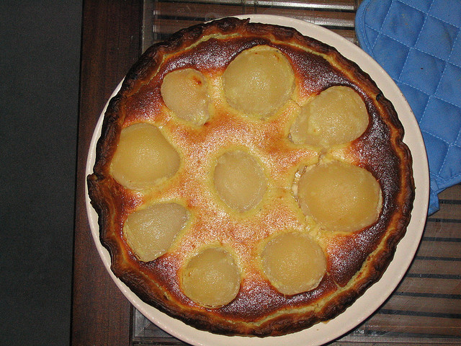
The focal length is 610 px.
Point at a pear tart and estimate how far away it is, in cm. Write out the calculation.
Pixel: (249, 179)
Endpoints: (108, 110), (393, 249)
Size in the image = sqrt((393 - 108)^2 + (249 - 110)^2) = 317 px
True size ≈ 26.5 cm
Depth = focal length * true size / size in the image = 610 * 26.5 / 317 = 51.0 cm
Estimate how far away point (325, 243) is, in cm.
50.5
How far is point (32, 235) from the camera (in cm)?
65.8
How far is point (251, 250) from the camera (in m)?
0.507
